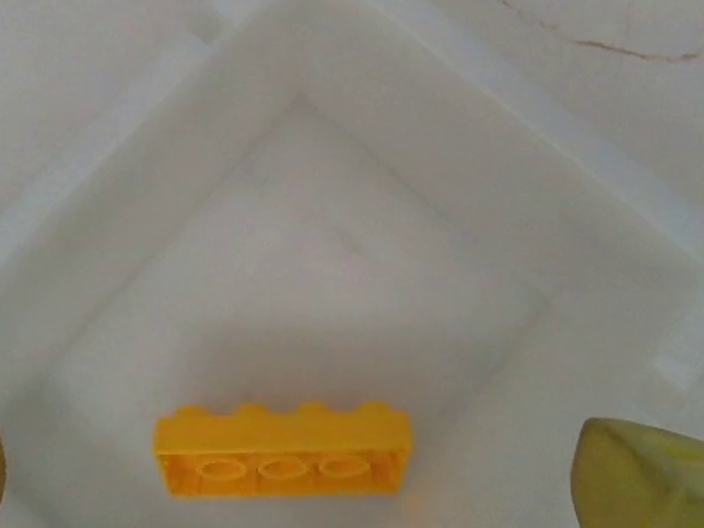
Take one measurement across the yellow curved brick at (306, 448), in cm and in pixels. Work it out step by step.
True span ≈ 6.1 cm
Opposite edges: (156, 452), (410, 446)
Span in pixels = sqrt((410 - 156)^2 + (452 - 446)^2) = 254 px
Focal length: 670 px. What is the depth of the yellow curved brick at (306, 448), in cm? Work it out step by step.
Depth = focal length * true span / span in pixels = 670 * 6.1 / 254 = 16.1 cm
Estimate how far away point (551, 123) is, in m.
0.132
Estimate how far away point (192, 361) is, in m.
0.195
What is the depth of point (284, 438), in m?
0.159
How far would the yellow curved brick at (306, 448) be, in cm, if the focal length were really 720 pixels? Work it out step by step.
Depth = focal length * true span / span in pixels = 720 * 6.1 / 254 = 17.3 cm
